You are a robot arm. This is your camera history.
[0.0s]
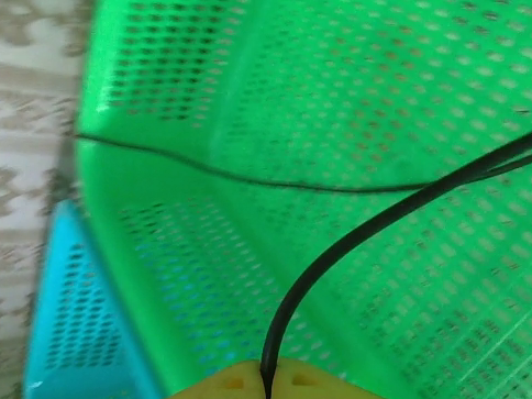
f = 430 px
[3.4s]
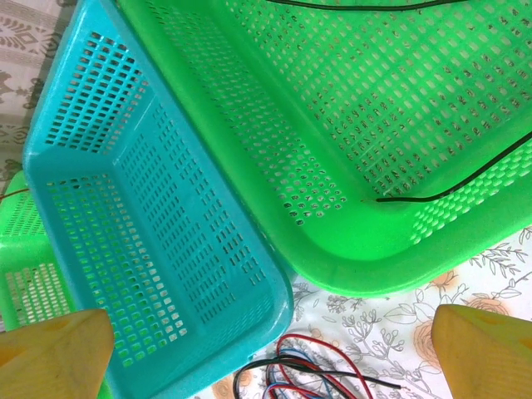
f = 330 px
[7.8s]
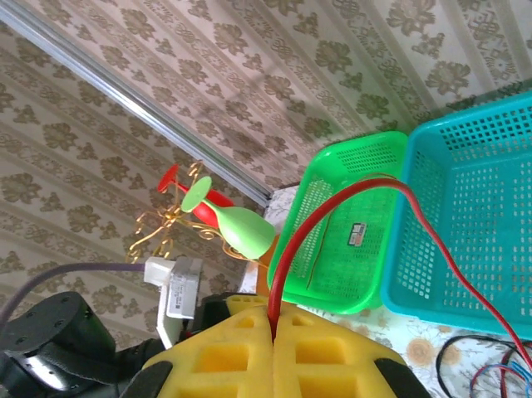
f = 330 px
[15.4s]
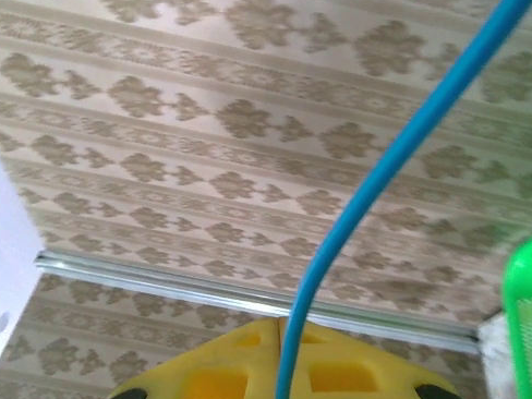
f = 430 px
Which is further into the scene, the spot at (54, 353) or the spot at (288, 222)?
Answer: The spot at (54, 353)
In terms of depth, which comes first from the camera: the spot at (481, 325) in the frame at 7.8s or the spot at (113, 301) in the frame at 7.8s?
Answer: The spot at (481, 325) in the frame at 7.8s
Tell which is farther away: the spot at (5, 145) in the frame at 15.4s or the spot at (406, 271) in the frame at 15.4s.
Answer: The spot at (406, 271) in the frame at 15.4s
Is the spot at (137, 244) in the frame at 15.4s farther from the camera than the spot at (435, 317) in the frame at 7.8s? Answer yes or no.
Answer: Yes
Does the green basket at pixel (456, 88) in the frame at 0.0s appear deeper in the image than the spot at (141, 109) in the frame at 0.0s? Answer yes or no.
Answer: No
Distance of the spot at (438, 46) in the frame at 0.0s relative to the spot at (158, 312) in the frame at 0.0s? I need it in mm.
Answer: About 195 mm
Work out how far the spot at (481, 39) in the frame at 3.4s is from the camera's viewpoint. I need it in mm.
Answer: About 215 mm
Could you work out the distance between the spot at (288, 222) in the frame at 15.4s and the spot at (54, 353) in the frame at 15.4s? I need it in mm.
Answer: About 521 mm
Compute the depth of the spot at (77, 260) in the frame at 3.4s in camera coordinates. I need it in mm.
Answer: About 376 mm
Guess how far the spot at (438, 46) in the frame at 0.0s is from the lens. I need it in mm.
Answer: About 203 mm
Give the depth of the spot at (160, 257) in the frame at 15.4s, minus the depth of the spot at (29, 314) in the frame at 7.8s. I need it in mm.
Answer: 609 mm
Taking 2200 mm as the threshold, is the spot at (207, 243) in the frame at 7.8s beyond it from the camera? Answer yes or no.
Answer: No
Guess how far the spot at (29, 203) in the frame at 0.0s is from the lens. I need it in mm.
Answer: About 355 mm
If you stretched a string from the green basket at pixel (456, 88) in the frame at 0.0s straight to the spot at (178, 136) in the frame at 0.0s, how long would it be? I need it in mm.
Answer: About 198 mm
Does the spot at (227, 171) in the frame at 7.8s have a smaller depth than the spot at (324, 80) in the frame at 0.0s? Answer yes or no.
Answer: No
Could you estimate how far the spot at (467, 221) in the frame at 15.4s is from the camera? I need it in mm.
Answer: About 642 mm
